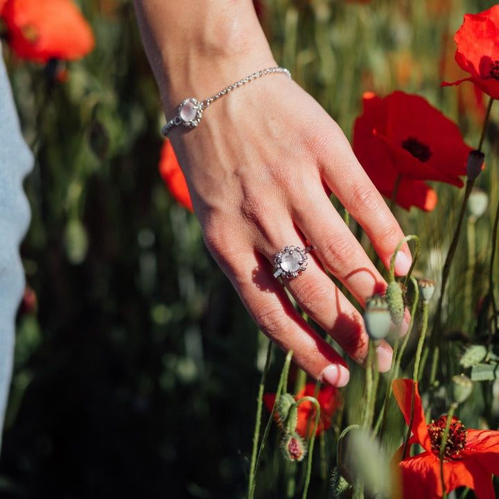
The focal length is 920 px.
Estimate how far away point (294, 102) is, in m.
0.443
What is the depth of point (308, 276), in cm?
42.8
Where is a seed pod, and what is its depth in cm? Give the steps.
Position in the image: (395, 302)
Endpoints: (393, 281), (398, 326)
Size in the image = √((398 - 393)² + (326 - 281)²) = 45 px
True size ≈ 1.9 cm
Distance = focal length × true size / size in the image = 920 × 1.9 / 45 = 38.8 cm
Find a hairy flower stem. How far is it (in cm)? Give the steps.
Position in the image: (454, 242)
Endpoints: (433, 363), (489, 99)
Size in the image = √((489 - 433)² + (363 - 99)²) = 270 px
True size ≈ 13.3 cm
Distance = focal length × true size / size in the image = 920 × 13.3 / 270 = 45.3 cm
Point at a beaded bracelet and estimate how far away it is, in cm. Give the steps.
Position in the image: (197, 107)
Endpoints: (161, 128), (281, 67)
Size in the image = √((281 - 161)² + (128 - 67)²) = 135 px
True size ≈ 6.7 cm
Distance = focal length × true size / size in the image = 920 × 6.7 / 135 = 45.7 cm
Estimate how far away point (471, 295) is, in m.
0.503
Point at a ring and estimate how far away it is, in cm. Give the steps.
Position in the image: (291, 261)
Endpoints: (274, 274), (312, 247)
Size in the image = √((312 - 274)² + (274 - 247)²) = 47 px
True size ≈ 2.1 cm
Distance = focal length × true size / size in the image = 920 × 2.1 / 47 = 41.1 cm
